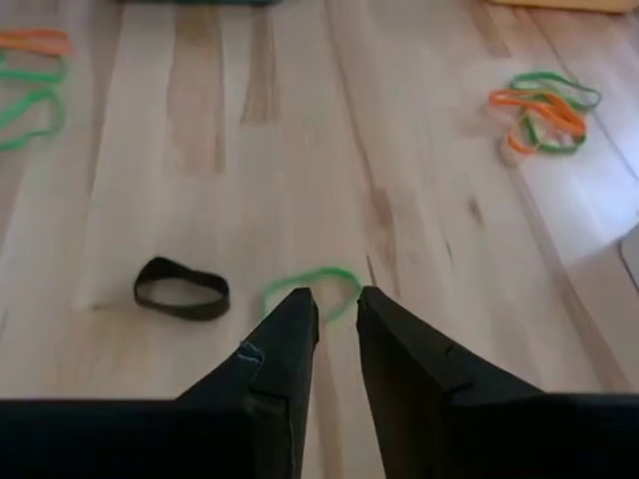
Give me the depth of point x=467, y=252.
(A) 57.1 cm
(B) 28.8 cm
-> B
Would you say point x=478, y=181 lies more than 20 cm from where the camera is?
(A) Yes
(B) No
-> A
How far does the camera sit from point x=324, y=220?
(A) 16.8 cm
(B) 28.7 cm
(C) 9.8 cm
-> B
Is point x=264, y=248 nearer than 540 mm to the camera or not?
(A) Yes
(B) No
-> A
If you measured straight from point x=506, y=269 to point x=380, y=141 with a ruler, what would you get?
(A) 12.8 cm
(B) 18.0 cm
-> A
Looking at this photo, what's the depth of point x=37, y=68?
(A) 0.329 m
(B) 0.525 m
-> A
